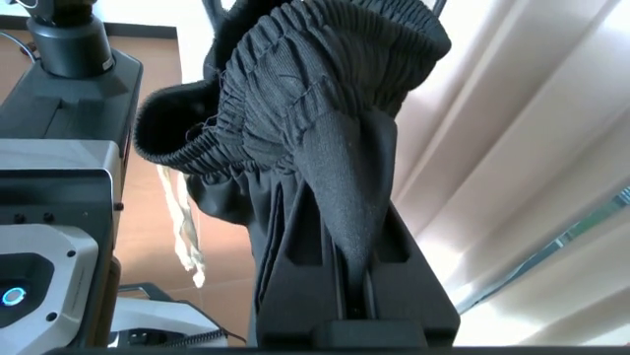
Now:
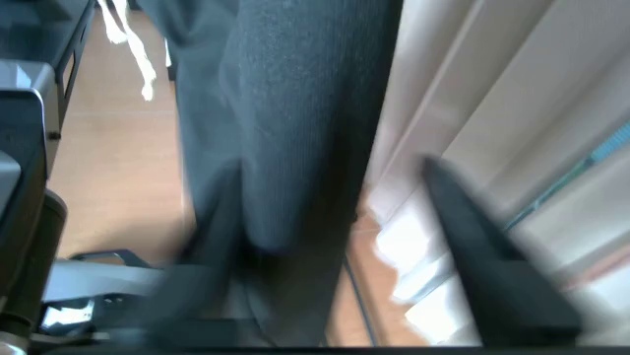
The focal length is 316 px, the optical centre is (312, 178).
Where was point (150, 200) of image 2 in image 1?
[168, 229]
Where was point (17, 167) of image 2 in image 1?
[95, 244]
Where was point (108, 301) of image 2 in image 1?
[134, 336]
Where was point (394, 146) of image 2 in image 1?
[406, 177]
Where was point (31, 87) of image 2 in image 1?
[102, 166]
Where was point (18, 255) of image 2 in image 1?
[98, 327]
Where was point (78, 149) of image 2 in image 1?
hidden
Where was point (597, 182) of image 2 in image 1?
[611, 233]
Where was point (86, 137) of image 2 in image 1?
hidden
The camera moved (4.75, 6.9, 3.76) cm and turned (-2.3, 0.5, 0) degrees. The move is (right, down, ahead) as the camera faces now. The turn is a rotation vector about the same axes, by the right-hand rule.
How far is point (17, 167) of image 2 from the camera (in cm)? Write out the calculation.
Match in image 1: (95, 244)
Lens distortion: too large to triangulate
Estimated depth ≈ 30.2 cm
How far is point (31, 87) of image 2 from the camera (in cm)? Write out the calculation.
Match in image 1: (102, 166)
Lens distortion: small
With the camera's turn undone = (102, 166) rotated by (2.3, -0.5, 0) degrees = (98, 153)
Parallax in x = 98 − 31 = 67 px
Pixels from centre = 98 − 312 = -214 px
Depth = (focal length × move right − pixels from centre × move ahead) / parallax = (316 × 4.75 − (-214) × 3.76) / 67 = (1501 − (-804.64)) / 67 = 2305.64 / 67 = 34.4 cm
